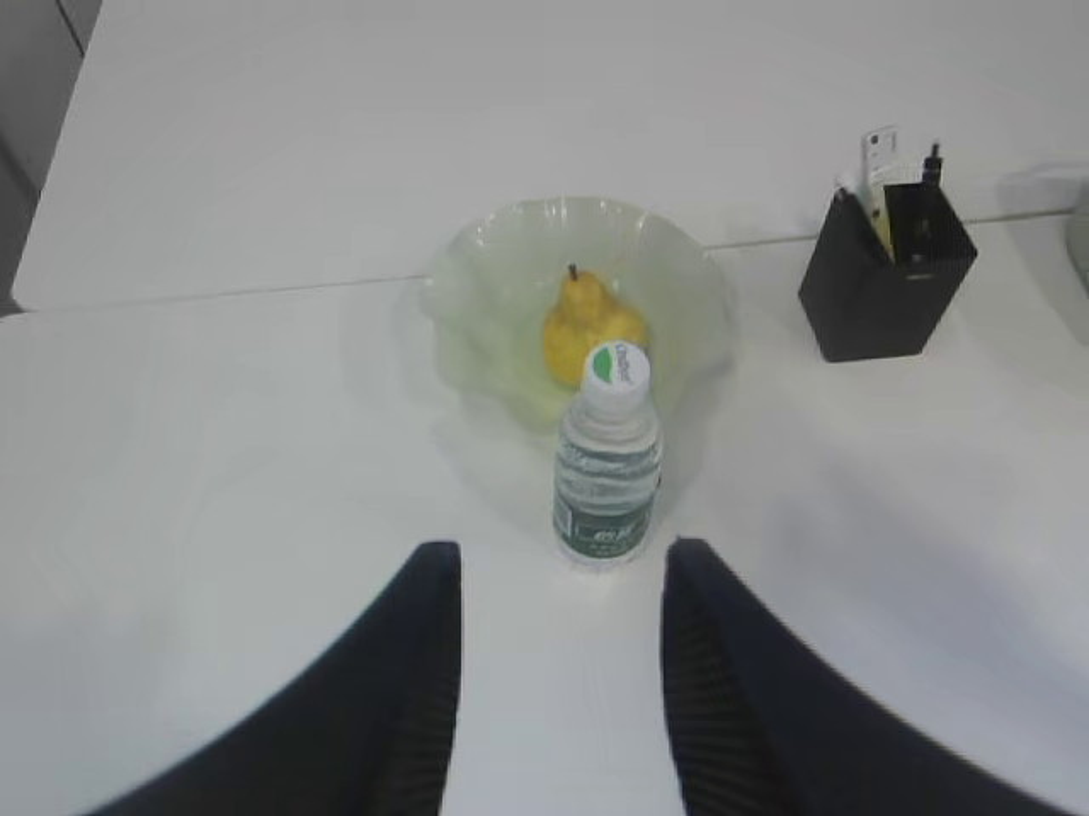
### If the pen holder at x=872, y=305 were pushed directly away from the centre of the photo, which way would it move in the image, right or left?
Right

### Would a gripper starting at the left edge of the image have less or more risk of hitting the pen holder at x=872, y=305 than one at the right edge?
Less

